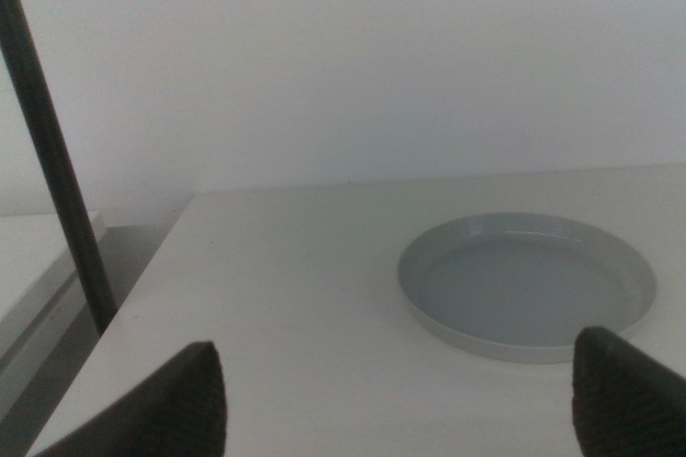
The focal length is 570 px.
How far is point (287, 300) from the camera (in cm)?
45.0
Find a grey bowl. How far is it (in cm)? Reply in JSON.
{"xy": [516, 278], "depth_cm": 45.3}
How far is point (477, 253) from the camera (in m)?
0.494
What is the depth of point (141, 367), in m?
0.384
